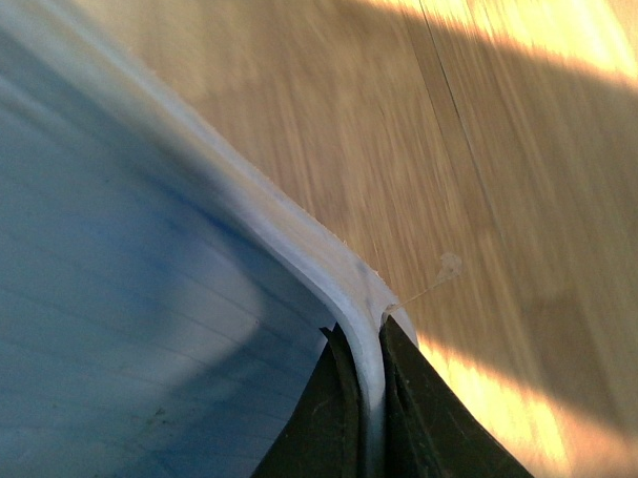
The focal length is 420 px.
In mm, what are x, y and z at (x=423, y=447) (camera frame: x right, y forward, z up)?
(16, 62, -31)

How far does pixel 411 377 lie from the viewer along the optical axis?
0.075 metres

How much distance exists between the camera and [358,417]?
69 millimetres

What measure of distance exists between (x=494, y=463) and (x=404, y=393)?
0.056ft

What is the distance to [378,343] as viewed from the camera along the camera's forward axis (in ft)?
0.273

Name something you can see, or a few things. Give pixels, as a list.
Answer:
- pale blue slide [114, 245]

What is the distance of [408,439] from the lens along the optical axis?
6.5 centimetres

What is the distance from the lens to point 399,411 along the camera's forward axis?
2.74 inches

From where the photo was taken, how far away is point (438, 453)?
0.061 meters

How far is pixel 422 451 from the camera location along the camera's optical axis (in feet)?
0.202

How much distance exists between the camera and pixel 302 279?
8.2 cm

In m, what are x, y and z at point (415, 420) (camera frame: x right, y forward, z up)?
(0.015, 0.066, -0.029)
